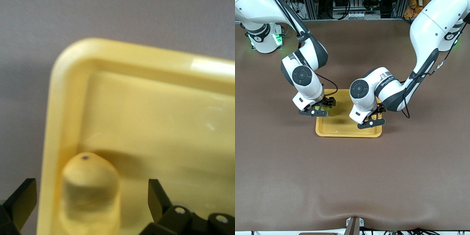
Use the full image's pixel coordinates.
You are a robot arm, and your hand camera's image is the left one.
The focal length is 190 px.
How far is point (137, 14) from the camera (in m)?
0.154
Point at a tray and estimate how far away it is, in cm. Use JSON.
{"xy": [64, 97], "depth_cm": 17.2}
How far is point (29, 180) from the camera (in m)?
0.142
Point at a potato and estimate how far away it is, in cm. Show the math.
Location: (91, 193)
Edges: (60, 193), (120, 193)
Apparent size = 120 − 60 = 60 px
Actual size ≈ 5.3 cm
Depth = focal length × actual size ÷ apparent size = 190 × 5.3 ÷ 60 = 16.8 cm
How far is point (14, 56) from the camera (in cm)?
18.3
